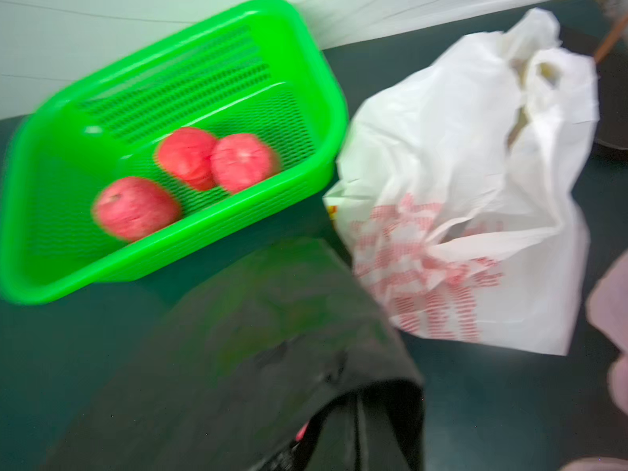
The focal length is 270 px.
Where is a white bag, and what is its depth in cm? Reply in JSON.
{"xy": [459, 220], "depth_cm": 22.3}
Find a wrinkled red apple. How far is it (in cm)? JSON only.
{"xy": [134, 207], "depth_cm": 30.2}
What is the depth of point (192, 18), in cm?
39.5
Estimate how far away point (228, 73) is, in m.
0.40
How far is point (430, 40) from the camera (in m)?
0.43
